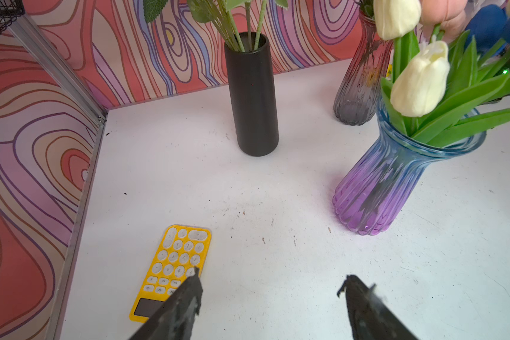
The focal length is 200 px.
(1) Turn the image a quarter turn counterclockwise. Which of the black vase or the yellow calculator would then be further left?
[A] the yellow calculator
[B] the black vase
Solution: B
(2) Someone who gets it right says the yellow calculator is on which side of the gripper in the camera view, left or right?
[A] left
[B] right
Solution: A
